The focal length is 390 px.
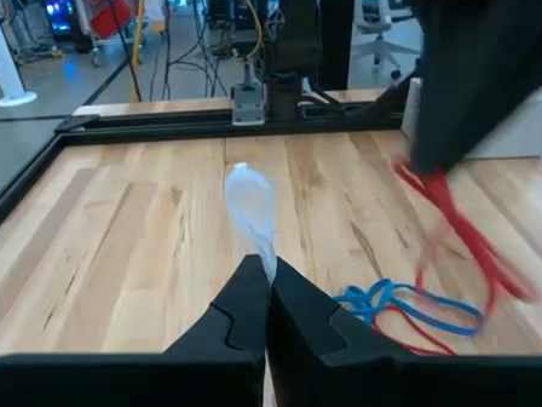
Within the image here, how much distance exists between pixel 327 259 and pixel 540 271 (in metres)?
0.189

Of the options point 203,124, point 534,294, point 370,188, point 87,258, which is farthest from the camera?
point 203,124

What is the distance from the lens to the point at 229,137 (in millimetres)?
626

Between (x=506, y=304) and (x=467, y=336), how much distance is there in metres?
0.055

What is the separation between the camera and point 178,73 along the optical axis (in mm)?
3120

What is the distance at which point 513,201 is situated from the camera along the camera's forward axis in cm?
46.9

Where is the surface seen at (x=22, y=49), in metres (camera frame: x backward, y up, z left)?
(-3.559, 1.501, 2.409)

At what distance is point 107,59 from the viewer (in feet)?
12.589

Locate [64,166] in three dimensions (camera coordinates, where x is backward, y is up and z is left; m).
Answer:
(-0.563, 0.056, 0.312)

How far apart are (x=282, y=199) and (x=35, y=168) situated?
364 millimetres

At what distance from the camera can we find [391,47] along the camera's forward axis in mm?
3526

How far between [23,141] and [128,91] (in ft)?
3.272

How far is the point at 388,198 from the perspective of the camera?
48.1cm

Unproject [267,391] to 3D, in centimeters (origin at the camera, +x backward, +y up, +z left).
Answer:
(-28.0, -13.5, 0.3)

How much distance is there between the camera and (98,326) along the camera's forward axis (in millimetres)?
327

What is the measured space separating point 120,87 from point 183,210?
10.419 ft

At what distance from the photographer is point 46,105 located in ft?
9.838

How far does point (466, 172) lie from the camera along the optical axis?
0.523m

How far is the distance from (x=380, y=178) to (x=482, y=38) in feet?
1.291

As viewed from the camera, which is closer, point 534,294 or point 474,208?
point 534,294

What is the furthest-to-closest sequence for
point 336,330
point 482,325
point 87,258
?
point 87,258, point 482,325, point 336,330

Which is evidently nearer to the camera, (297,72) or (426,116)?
(426,116)

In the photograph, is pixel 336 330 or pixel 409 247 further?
pixel 409 247
